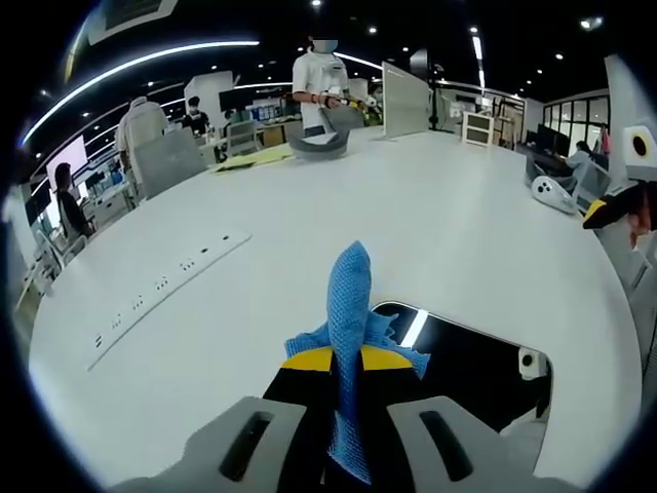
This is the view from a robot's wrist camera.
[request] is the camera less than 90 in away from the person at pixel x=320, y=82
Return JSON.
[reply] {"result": true}
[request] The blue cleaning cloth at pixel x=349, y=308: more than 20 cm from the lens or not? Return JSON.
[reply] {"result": false}
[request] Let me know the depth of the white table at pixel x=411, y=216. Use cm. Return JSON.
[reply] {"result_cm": 27}
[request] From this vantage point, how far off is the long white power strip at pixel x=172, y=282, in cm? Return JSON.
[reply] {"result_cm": 19}
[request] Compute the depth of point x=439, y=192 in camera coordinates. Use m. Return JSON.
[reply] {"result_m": 0.34}
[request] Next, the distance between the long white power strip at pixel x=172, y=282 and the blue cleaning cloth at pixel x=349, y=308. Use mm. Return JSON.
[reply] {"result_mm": 212}
